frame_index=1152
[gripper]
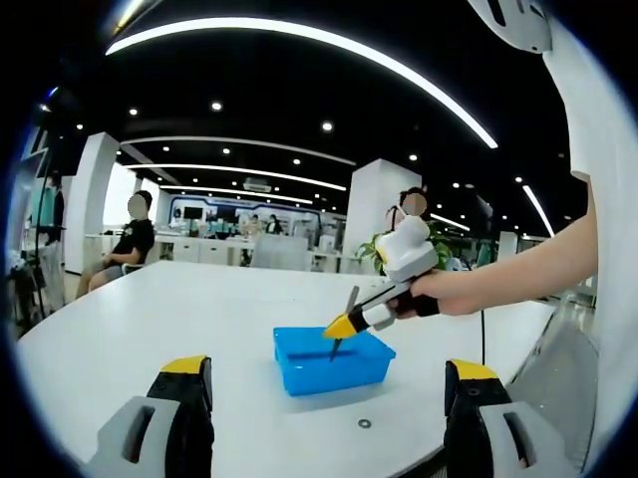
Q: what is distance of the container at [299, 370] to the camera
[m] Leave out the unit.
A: 0.23
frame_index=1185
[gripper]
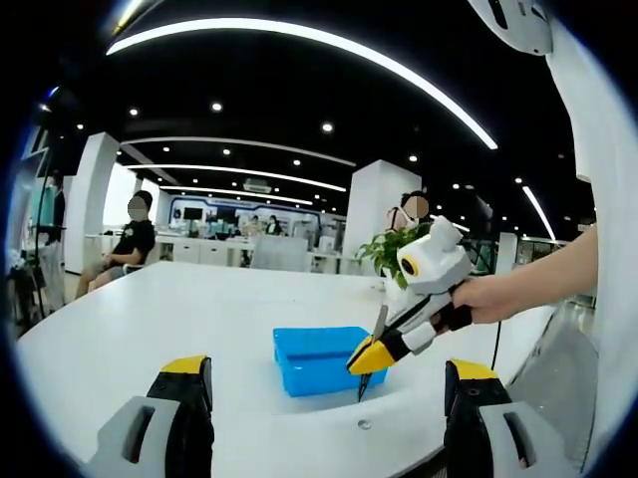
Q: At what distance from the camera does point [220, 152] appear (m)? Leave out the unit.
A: 3.56
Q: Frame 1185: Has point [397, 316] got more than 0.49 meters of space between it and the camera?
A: no
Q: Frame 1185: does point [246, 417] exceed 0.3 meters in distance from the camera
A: no
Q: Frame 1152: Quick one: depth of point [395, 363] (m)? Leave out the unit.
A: 0.35
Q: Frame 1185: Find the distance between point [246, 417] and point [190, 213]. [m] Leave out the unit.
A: 5.72
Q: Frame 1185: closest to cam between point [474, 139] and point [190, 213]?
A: point [474, 139]
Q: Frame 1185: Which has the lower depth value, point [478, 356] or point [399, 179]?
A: point [478, 356]
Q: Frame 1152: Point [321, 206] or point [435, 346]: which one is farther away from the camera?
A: point [321, 206]
